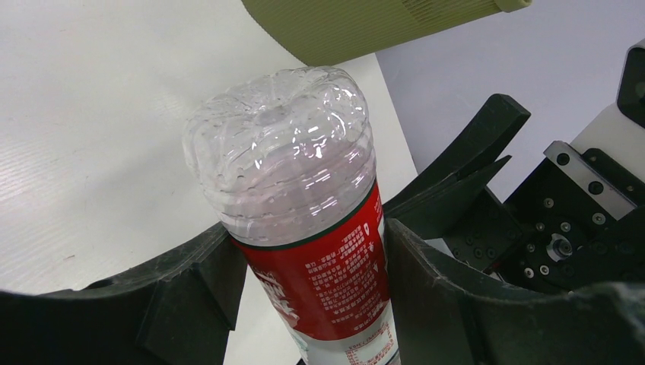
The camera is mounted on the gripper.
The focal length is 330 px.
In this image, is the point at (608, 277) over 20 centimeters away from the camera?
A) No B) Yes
A)
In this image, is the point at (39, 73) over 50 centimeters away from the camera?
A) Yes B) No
B)
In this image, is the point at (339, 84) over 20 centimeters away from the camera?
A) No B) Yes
A)
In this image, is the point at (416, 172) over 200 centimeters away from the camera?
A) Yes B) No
B)
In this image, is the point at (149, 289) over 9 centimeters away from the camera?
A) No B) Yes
A)
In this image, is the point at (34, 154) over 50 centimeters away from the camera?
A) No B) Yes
A)
